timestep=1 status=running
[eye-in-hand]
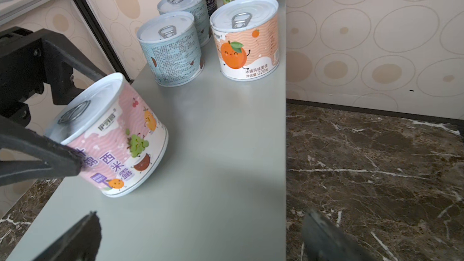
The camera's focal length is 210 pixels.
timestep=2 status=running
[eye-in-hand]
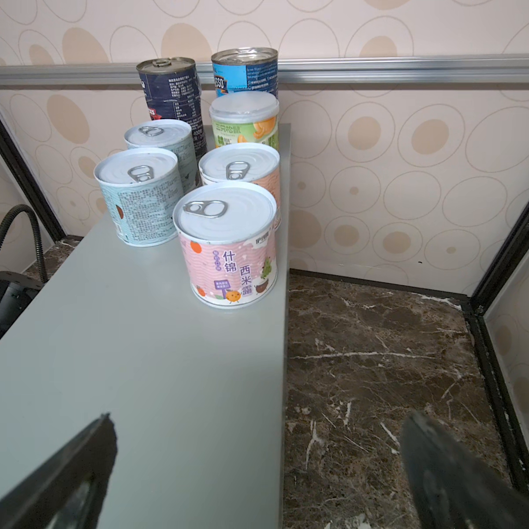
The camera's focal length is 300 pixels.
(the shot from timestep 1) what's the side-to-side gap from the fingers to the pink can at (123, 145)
2.1 in left
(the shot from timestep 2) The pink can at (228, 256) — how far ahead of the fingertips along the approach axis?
4.6 in
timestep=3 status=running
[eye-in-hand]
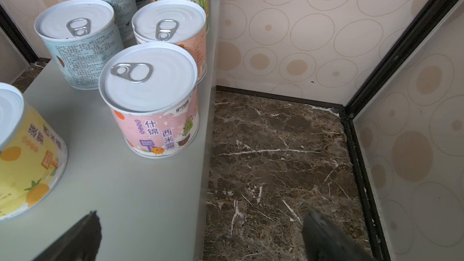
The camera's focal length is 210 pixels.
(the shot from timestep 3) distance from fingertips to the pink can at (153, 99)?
3.3 in
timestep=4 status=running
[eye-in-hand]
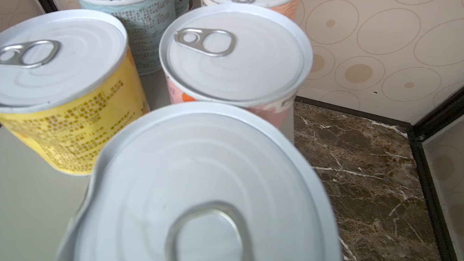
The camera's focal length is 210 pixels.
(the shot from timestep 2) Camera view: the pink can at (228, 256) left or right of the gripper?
left
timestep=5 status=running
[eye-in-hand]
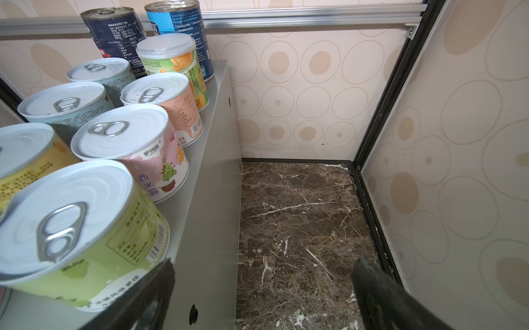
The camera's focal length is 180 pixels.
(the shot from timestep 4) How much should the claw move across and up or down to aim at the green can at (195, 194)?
0.1 in left; 1.5 in up
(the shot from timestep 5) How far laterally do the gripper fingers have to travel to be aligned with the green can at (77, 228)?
3.9 in left
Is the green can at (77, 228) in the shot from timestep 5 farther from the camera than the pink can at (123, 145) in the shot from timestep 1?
no
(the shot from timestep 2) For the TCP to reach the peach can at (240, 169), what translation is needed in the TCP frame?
0.6 in left; 1.6 in up; 8.2 in forward
